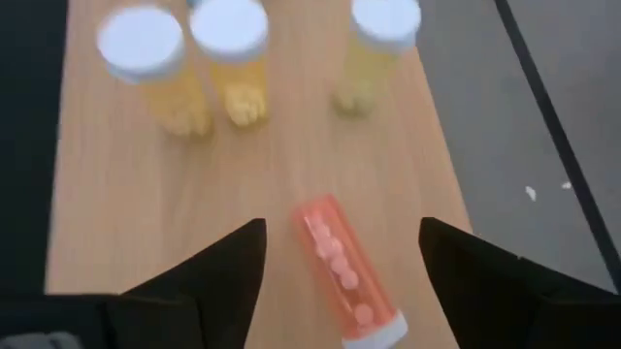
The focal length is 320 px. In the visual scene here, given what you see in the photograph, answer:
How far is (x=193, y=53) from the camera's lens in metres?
0.176

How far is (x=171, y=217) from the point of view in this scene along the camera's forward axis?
0.151 metres

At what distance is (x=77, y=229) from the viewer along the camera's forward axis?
0.476 feet

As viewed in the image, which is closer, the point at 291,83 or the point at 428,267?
the point at 428,267

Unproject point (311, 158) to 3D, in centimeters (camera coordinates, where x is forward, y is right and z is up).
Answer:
(16.4, 0.0, 0.9)

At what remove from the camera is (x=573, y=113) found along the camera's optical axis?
4.595ft

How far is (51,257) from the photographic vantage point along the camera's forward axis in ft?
0.457

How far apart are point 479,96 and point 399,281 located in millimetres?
1488

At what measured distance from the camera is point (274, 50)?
0.182 metres

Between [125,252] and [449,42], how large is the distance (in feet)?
5.477

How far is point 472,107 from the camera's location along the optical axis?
1.372 m

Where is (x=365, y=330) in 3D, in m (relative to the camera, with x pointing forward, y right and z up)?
(0.144, 0.024, -0.071)

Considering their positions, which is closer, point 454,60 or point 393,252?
point 393,252

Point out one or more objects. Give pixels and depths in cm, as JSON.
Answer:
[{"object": "shelf", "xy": [107, 203], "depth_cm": 15.0}, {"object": "orange bottle", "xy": [345, 276], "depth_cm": 14.8}]

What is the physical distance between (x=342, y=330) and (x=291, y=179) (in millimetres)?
75

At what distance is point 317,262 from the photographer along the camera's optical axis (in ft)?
0.496

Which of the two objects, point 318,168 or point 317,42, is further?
point 317,42

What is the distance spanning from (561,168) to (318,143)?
1.546 metres
